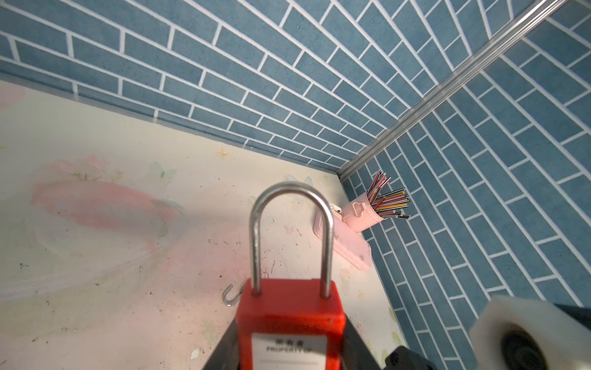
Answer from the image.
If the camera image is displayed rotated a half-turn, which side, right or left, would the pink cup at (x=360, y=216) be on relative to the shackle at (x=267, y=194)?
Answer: Left
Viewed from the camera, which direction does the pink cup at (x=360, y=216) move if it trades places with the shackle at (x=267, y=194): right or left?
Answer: Left
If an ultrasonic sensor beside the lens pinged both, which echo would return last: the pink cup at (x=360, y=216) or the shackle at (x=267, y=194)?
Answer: The pink cup
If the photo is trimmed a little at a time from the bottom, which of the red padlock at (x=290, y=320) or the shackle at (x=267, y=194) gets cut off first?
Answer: The red padlock
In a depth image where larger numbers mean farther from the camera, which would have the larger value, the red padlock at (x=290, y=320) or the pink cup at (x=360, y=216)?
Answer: The pink cup
